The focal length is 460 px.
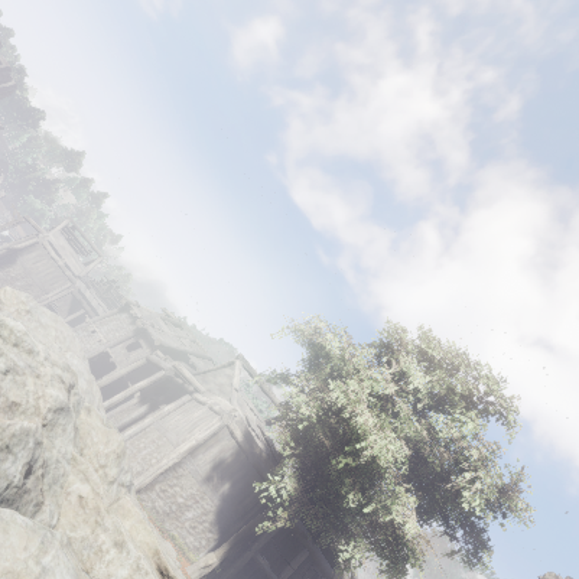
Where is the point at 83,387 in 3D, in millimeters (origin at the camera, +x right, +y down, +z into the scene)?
(-7455, 3701, 18113)

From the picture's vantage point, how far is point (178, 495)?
21.6 meters

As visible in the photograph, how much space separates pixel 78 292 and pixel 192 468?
32063 mm

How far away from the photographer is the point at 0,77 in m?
64.1

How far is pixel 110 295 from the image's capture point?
184ft

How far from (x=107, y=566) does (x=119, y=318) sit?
1154 inches

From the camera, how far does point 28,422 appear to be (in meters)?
8.23

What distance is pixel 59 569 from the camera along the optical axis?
20.6ft

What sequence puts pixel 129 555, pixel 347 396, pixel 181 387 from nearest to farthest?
pixel 129 555 → pixel 347 396 → pixel 181 387

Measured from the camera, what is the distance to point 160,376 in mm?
25848

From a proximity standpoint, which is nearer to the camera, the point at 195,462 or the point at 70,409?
the point at 70,409

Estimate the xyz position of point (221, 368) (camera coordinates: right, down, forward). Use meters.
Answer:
(-3.87, 4.90, 28.53)

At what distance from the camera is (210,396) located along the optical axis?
84.6 ft

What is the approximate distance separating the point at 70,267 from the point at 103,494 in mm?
44612

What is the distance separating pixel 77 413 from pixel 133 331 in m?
24.1

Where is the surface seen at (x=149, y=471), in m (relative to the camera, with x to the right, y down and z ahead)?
(-5.89, 7.97, 20.76)

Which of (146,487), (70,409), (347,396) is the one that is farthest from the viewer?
(146,487)

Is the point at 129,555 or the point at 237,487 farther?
the point at 237,487

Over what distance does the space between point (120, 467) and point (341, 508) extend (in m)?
7.33

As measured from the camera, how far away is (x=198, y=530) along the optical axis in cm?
2201

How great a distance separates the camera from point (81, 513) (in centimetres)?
929

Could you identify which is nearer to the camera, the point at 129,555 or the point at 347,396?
the point at 129,555

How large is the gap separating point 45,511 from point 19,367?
2.60m
